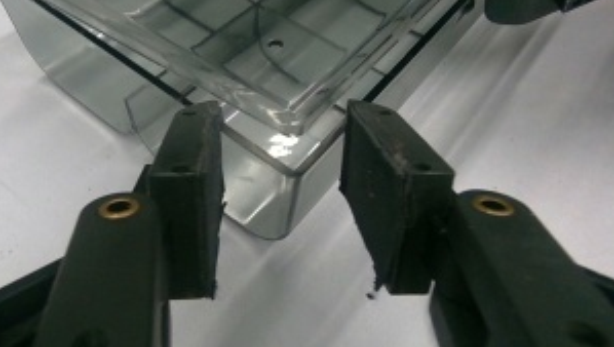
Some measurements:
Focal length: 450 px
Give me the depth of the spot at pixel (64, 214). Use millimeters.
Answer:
I'd estimate 130 mm.
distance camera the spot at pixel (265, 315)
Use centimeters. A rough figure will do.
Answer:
The camera is 12 cm from the spot at pixel (265, 315).
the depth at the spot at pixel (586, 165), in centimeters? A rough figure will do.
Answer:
About 17 cm from the camera.
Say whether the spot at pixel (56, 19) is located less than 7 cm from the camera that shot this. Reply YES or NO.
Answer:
NO.
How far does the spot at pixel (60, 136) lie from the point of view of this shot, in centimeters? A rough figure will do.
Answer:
Roughly 15 cm.
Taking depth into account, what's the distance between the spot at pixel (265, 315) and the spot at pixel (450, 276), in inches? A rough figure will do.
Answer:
Looks like 3 in.
